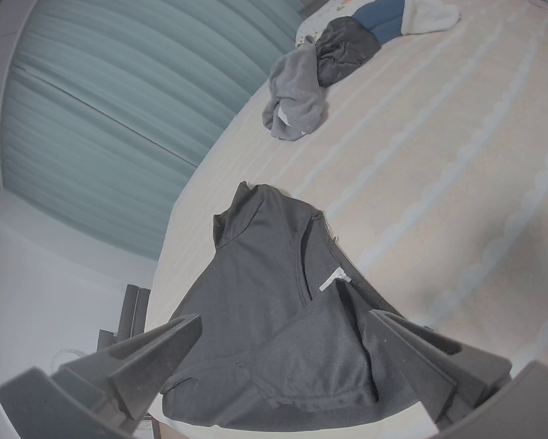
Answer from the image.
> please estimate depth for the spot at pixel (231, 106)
51.7 inches
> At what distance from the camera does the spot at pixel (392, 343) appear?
2.3 inches
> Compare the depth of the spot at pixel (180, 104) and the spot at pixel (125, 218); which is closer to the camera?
the spot at pixel (180, 104)
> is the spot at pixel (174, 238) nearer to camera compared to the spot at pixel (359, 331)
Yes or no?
no
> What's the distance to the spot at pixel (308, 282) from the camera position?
7.8 inches
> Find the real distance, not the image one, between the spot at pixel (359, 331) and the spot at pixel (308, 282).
3.1 inches
